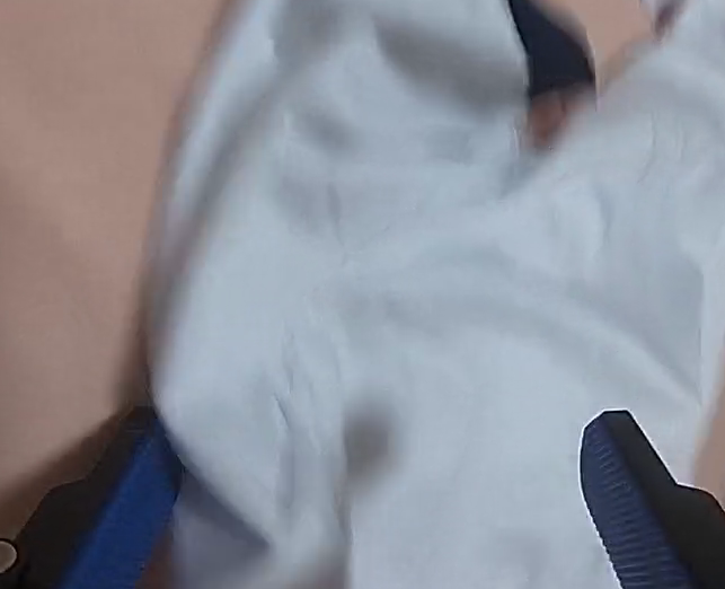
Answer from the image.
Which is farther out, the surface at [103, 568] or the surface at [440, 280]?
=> the surface at [440, 280]
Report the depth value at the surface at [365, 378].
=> 15.4 centimeters
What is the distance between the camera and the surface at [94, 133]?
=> 10.8 centimeters
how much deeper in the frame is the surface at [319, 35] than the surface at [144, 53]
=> 2.1 centimeters
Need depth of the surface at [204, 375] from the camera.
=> 12.2 centimeters
